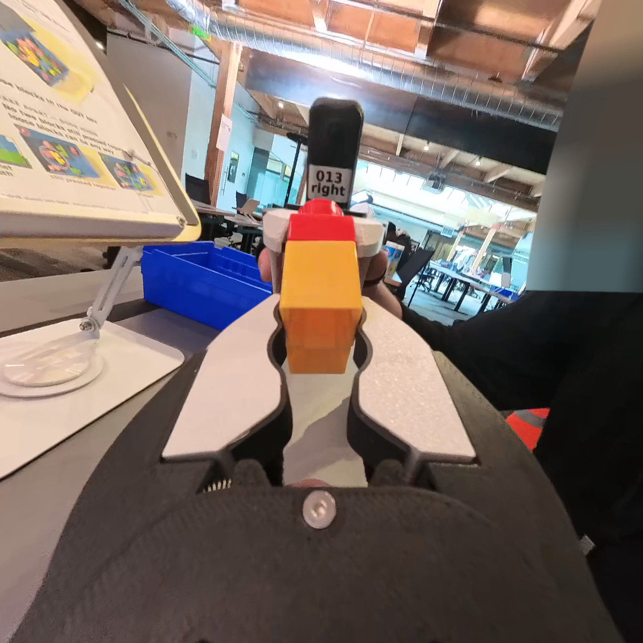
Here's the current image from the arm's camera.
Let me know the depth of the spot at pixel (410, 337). 0.098 meters.
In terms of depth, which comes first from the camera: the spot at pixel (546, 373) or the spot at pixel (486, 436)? The spot at pixel (486, 436).
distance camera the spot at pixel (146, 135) 0.335 meters.
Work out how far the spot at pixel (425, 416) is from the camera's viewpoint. 0.070 meters.
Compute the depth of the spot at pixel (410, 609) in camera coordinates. 0.039 meters.
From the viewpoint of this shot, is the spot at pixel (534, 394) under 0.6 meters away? Yep.
